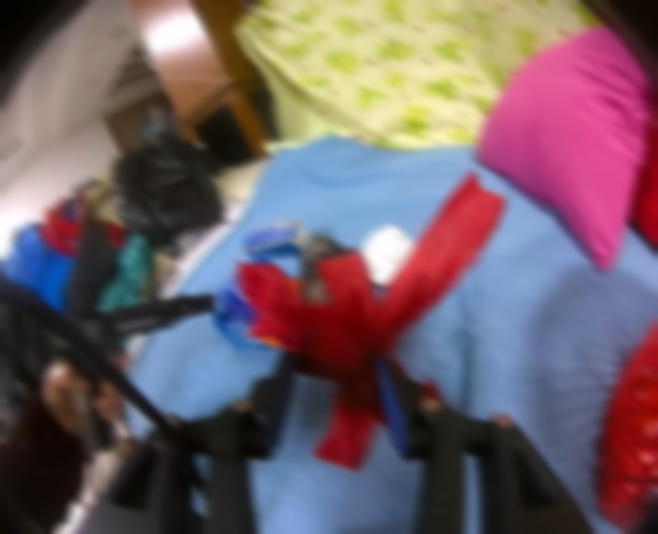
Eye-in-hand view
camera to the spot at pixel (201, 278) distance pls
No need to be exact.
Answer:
Maybe 45 cm.
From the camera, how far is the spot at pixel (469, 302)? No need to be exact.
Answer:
Estimated at 20 cm.
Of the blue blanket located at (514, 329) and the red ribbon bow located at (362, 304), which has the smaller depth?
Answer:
That's the red ribbon bow.
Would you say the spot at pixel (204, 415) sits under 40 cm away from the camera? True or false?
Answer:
true
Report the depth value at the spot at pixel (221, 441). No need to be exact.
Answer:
I'd estimate 6 cm.
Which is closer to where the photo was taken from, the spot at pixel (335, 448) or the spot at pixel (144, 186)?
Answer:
It's the spot at pixel (335, 448).
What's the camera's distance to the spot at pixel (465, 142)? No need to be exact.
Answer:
That's 56 cm.
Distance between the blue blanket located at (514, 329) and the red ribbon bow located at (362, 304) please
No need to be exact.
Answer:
15 cm
